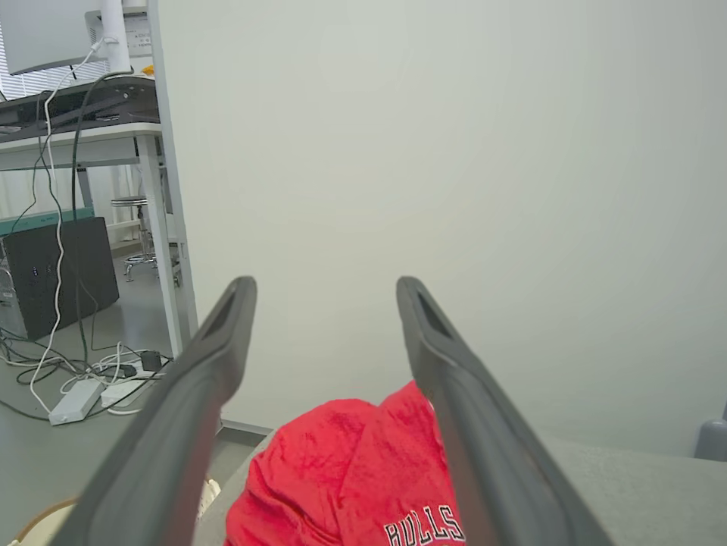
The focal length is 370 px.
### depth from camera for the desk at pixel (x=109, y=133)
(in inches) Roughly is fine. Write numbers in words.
thirty-six inches

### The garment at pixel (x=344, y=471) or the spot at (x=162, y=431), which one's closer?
the spot at (x=162, y=431)

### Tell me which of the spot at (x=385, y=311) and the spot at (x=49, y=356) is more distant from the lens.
the spot at (x=49, y=356)

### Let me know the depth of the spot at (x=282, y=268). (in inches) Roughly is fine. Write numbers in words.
thirty inches

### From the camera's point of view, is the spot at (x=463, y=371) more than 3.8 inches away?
no

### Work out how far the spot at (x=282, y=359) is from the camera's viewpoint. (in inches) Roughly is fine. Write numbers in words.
thirty-two inches

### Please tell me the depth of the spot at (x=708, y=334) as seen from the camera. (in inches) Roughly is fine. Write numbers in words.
twenty-two inches

